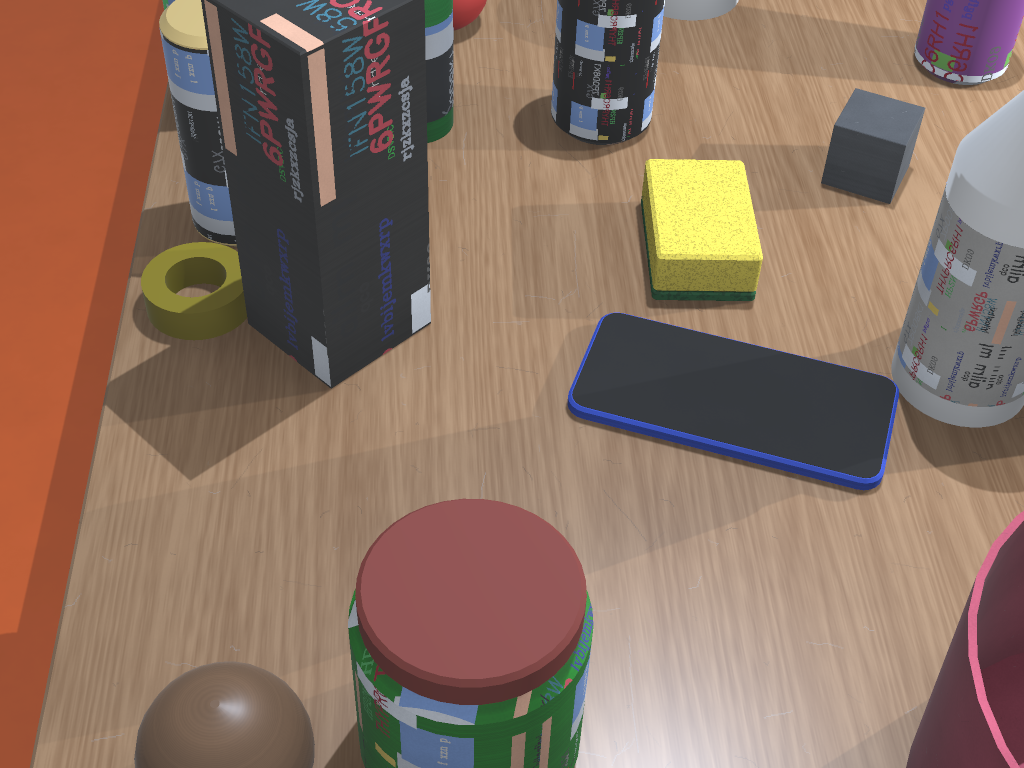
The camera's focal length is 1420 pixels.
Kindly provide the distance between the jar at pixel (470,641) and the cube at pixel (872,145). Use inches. I get 17.9 inches.
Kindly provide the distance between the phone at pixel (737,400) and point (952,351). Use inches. I get 4.1 inches.
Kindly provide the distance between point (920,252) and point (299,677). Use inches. I get 16.9 inches.
